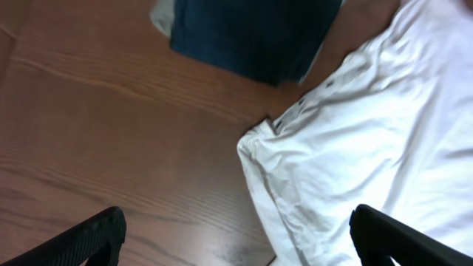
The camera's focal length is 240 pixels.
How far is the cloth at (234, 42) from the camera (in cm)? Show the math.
Actual size: about 23.4 cm
Opposite edges: (171, 42), (321, 42)
Apparent size = 321 - 171 = 150 px
Depth = focal length * actual size / apparent size = 240 * 23.4 / 150 = 37.4 cm
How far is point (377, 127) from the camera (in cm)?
39.3
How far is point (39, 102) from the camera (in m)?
0.439
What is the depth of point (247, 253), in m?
0.392
